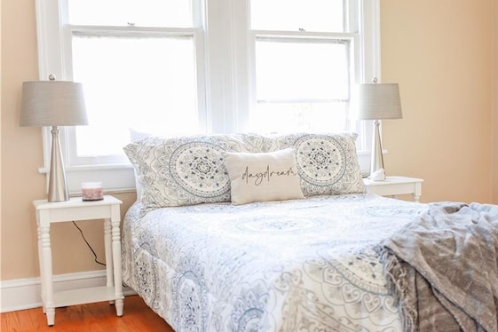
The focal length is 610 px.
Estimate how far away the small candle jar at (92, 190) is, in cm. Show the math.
Opposite edges: (81, 191), (103, 191)
Actual span ≈ 12.0 cm
Span in the image = 103 - 81 = 22 px
Distance = focal length × actual span / span in the image = 610 × 12.0 / 22 = 332.7 cm
